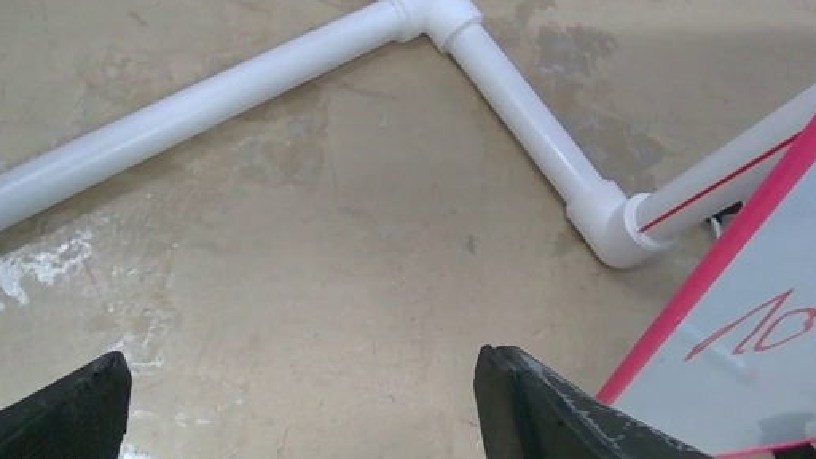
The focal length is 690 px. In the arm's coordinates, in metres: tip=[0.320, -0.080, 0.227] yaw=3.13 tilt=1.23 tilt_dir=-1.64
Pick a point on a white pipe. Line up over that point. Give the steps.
White pipe: at (722, 179)
Going straight down, the gripper lands at: (258, 448)
Gap right in the picture ~ 0.197 m
Gap up in the picture ~ 0.110 m
Picture right, in the arm's axes = (cos(yaw), sin(yaw)) = (cos(3.13), sin(3.13)) = (-1.000, 0.012)
Picture up, in the arm's axes = (-sin(yaw), cos(yaw)) = (-0.012, -1.000)
Move = gap right * picture right + gap up * picture up = 0.197 * (-1.000, 0.012) + 0.110 * (-0.012, -1.000) = (-0.198, -0.108) m
Target = tip + move = (0.320, -0.080) + (-0.198, -0.108) = (0.122, -0.188) m
Distance to move = sqrt((-0.198)**2 + (-0.108)**2) = 0.226 m
Lined up before the move (within 0.02 m)? 0.226 >= 0.02, so no
